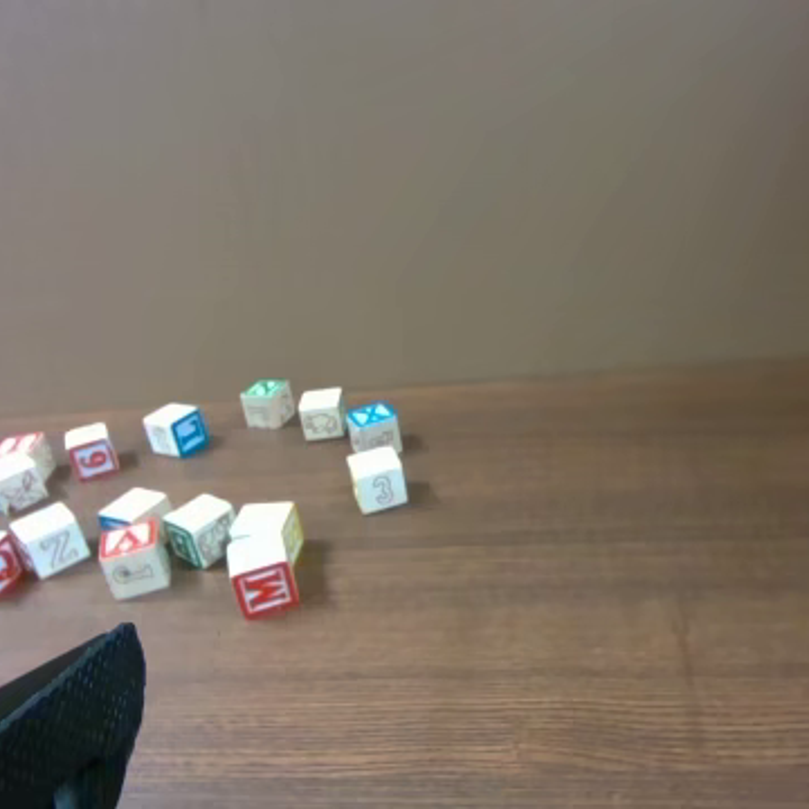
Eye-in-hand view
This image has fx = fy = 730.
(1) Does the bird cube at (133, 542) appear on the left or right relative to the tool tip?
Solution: Easy: left.
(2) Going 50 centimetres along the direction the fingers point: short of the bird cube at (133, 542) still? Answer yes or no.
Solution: no
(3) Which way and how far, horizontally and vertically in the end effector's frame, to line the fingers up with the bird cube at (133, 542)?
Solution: You'd move 20.5 centimetres left and 17.0 centimetres down.
